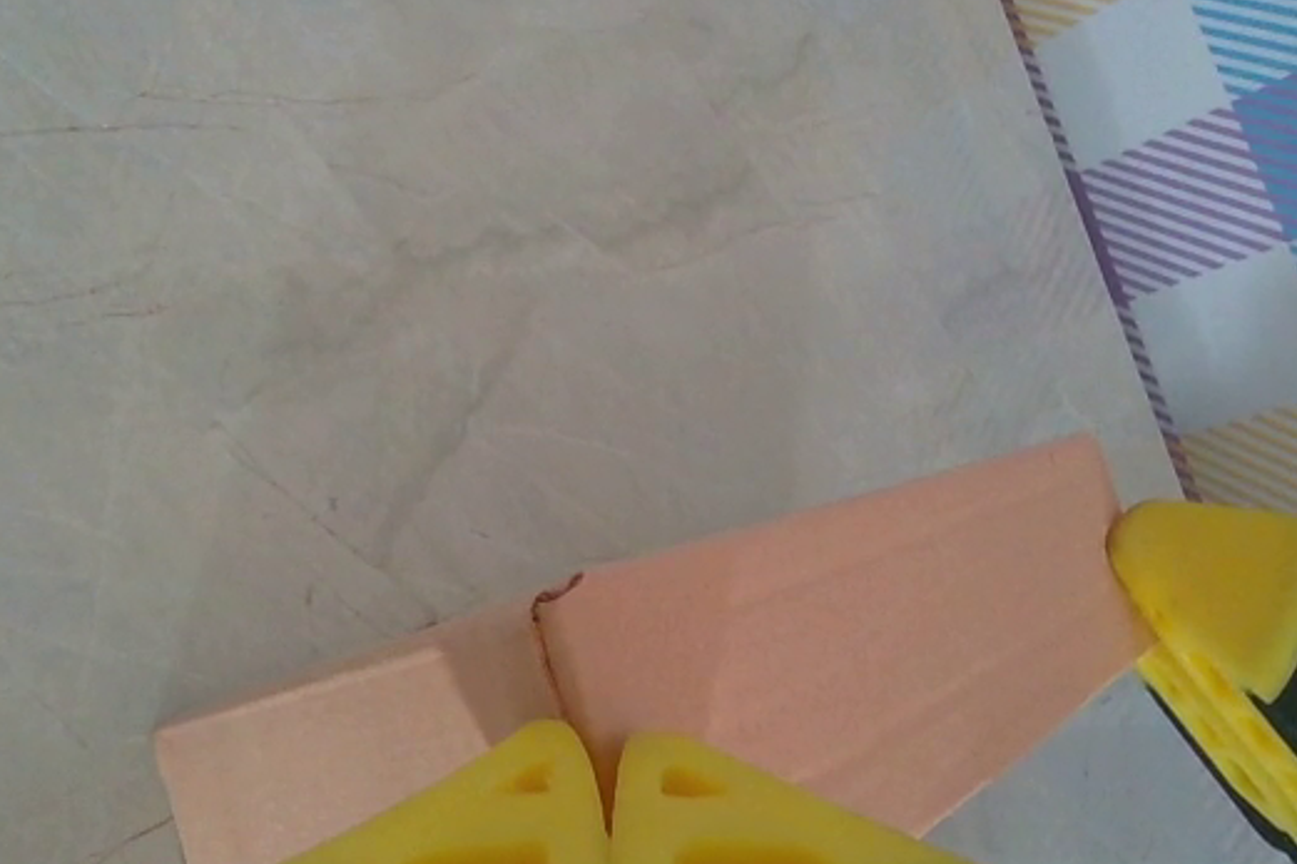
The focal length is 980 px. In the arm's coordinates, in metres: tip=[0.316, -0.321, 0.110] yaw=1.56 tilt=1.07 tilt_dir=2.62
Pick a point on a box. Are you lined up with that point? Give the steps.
Box: at (815, 643)
Spot straight below the gripper: (237, 816)
Error right in the image ≈ 0.038 m
Error up in the image ≈ 0.019 m
Image right, in the arm's axes = (cos(yaw), sin(yaw)) = (cos(1.56), sin(1.56)) = (0.011, 1.000)
Image up, in the arm's axes = (-sin(yaw), cos(yaw)) = (-1.000, 0.011)
Move = error right · image right + error up · image up = 0.038 · (0.011, 1.000) + 0.019 · (-1.000, 0.011) = (-0.019, 0.038) m
New position = tip + move = (0.316, -0.321) + (-0.019, 0.038) = (0.297, -0.283) m
Length of the move = √((-0.019)² + 0.038²) = 0.042 m
Lined up (within 0.02 m)? 0.042 ≥ 0.02, so no
